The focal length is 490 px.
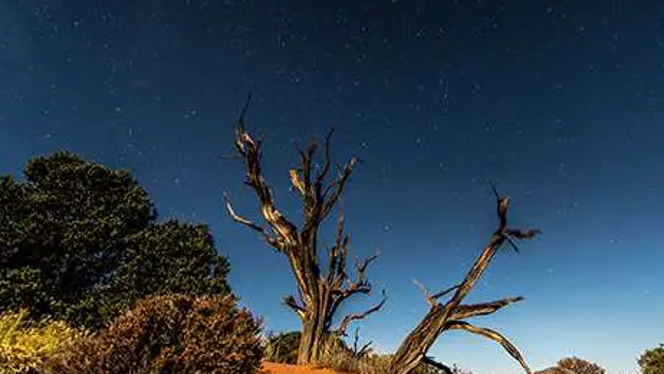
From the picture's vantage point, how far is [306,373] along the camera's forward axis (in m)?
9.38

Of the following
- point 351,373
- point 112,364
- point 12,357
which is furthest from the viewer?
point 351,373

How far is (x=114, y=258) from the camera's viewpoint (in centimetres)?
2581

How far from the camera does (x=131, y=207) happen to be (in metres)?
26.2

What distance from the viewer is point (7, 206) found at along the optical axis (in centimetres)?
2389

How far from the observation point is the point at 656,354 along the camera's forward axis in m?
24.8

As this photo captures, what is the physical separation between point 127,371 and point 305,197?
20.6 feet

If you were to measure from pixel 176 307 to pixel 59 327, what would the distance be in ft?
12.3

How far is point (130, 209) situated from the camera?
2617 cm

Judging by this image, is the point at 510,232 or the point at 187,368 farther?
the point at 510,232

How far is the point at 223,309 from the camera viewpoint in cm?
739

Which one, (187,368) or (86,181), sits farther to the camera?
(86,181)

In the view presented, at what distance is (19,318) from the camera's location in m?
8.65

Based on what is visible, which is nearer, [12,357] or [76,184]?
[12,357]

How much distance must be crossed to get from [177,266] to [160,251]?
112 cm

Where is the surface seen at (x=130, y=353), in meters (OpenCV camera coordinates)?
(-2.16, 1.85, 6.17)

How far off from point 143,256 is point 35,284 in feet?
12.7

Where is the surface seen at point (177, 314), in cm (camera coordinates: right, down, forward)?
(-184, 159, 680)

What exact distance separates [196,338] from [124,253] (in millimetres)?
20627

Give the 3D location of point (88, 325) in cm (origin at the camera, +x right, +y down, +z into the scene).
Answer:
(-980, 576, 2340)

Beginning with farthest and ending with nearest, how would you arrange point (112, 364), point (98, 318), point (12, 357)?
point (98, 318) > point (12, 357) > point (112, 364)

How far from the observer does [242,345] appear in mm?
6955

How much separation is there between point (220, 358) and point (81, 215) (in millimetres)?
21357
